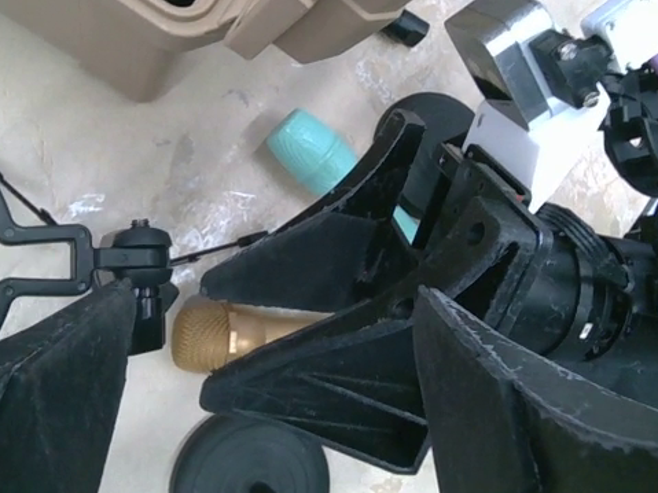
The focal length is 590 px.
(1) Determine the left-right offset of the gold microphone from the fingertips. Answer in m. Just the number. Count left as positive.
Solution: +0.044
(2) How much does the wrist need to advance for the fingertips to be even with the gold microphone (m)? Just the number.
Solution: 0.105
